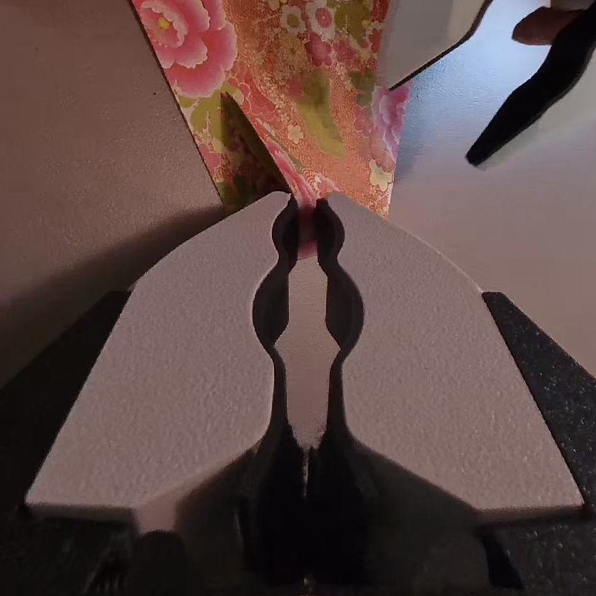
Please compute the straight-line distance between point column 140, row 181 and point column 108, row 426. Reply in plain English. A string stretched from point column 140, row 181 to point column 108, row 426 would measure 6.5 centimeters.
Please compute the straight-line distance between point column 427, row 314 and point column 160, row 509. Reply in plain English. A string stretched from point column 427, row 314 to point column 160, row 509 would measure 4.8 centimeters.
Please compute the straight-line distance between point column 479, row 257 and point column 75, row 402. Reply in plain English. A string stretched from point column 479, row 257 to point column 75, row 402 would measure 15.4 centimeters.
For this image, determine the depth of point column 147, row 397. Reply in plain English. Looking through the camera, point column 147, row 397 is about 7.9 centimeters away.
depth check: point column 479, row 257 beyond point column 427, row 314? Yes.
Work out how far point column 160, row 509 is from the camera's viewpoint. Reply in plain English. In camera coordinates, point column 160, row 509 has a depth of 6.7 centimeters.
How far from the camera would you say point column 75, row 402 is? Reply in plain English. Relative to the camera, point column 75, row 402 sits at a depth of 7.9 centimeters.
